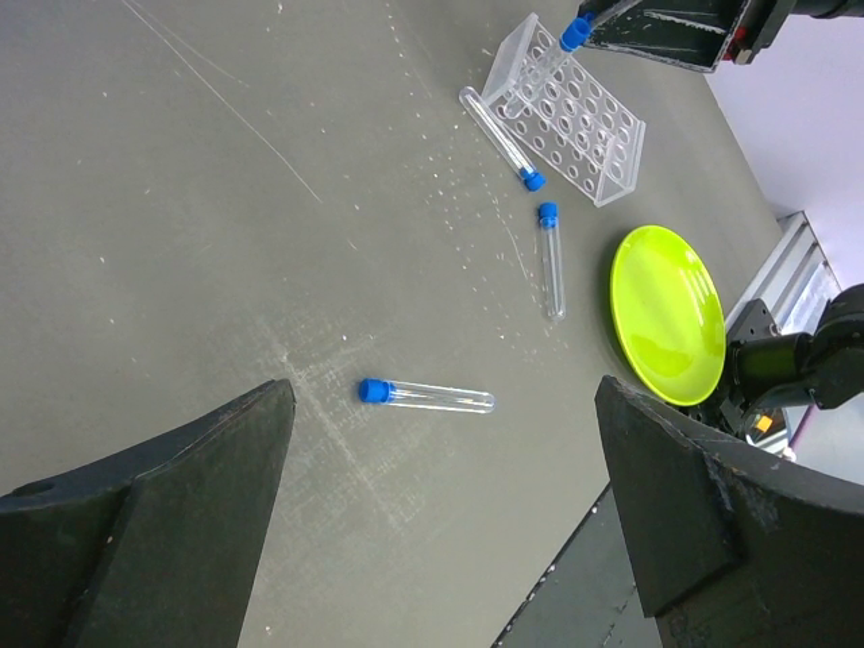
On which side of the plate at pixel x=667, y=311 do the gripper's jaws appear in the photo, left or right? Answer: left
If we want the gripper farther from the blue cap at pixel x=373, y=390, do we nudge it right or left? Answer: right
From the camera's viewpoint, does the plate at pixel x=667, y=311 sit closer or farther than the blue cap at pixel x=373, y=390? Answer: farther
